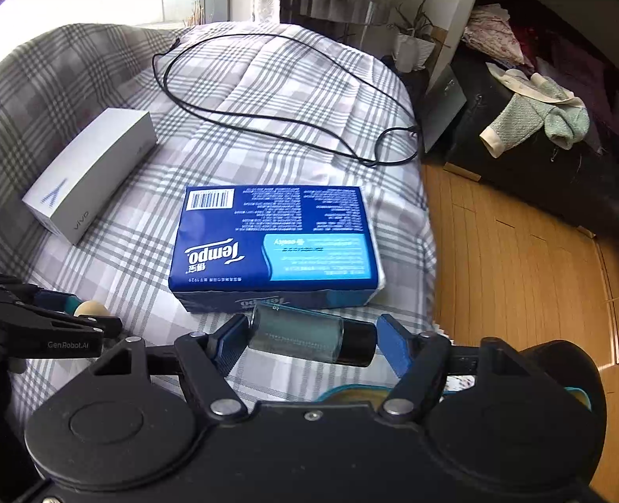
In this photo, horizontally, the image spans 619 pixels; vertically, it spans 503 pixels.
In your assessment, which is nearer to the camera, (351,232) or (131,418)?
(131,418)

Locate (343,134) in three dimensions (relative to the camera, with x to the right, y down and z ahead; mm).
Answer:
(45, -155, 368)

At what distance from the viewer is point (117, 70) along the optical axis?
0.336 meters

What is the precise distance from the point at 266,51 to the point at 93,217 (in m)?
0.386

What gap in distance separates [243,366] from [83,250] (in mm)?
218

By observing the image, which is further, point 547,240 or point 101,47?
point 547,240

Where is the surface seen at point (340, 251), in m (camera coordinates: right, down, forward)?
(0.023, 0.000, 0.216)

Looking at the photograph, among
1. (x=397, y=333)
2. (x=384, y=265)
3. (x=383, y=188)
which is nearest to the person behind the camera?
(x=397, y=333)

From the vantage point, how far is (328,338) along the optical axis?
0.131 meters

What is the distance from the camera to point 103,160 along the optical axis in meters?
0.256

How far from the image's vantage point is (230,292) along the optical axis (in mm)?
202

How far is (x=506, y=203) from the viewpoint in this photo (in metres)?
0.925

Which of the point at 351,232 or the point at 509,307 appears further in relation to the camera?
the point at 509,307

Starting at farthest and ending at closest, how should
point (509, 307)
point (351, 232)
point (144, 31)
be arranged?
point (509, 307)
point (144, 31)
point (351, 232)

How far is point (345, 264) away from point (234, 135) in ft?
0.796

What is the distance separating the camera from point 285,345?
13.0 cm

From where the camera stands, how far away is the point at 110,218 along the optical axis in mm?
277

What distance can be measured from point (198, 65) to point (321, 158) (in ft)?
1.025

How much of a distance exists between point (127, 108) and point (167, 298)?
1.113 ft

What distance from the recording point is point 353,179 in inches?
12.19

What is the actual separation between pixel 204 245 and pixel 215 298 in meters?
0.040

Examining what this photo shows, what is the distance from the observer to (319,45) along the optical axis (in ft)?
1.584

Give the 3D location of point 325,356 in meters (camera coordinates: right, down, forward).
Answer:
(0.008, 0.049, 0.131)
